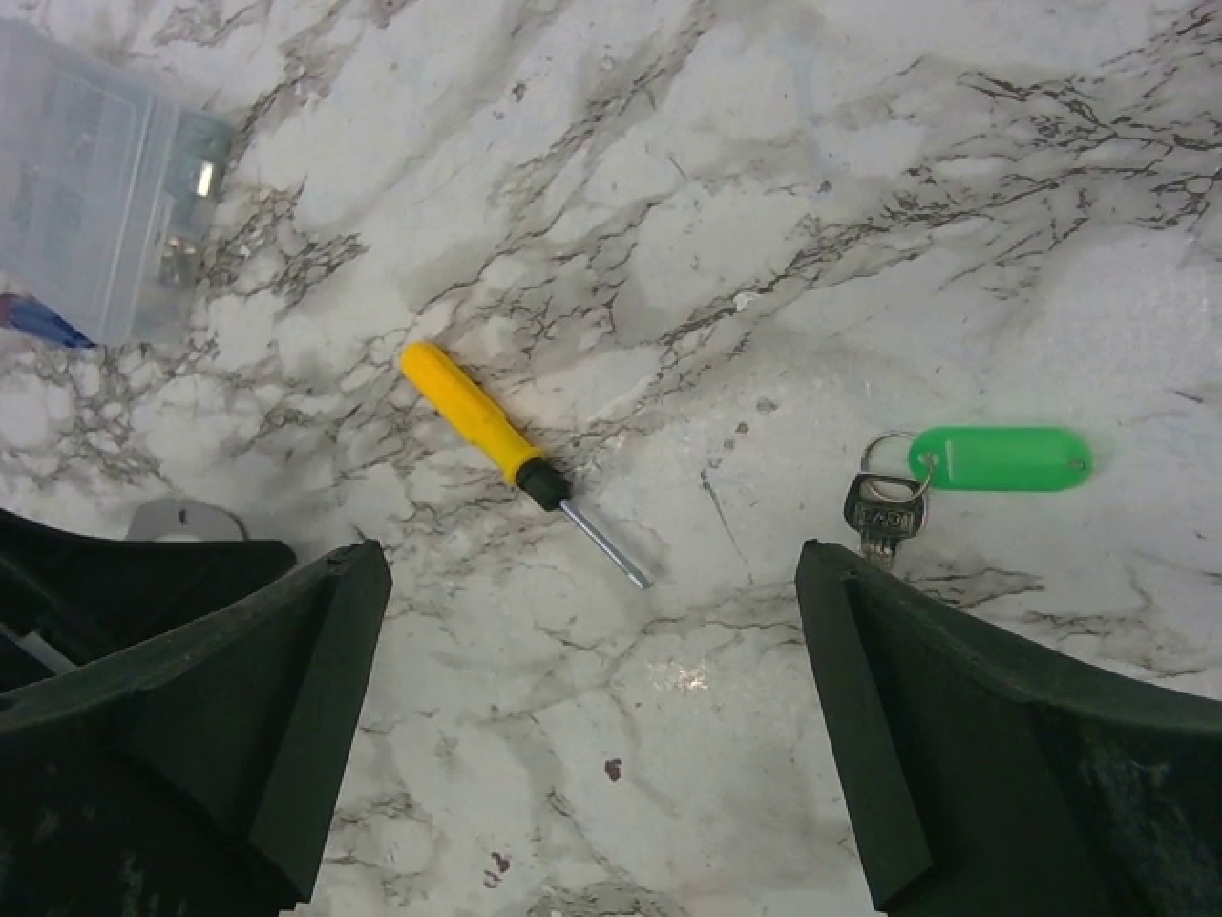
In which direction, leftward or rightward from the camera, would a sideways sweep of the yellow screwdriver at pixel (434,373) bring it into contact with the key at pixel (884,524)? Rightward.
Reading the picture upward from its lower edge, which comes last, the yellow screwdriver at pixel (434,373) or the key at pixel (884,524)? The yellow screwdriver.
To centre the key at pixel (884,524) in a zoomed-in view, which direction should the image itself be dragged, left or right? Left.
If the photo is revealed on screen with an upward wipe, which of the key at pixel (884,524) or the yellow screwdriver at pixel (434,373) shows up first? The key.
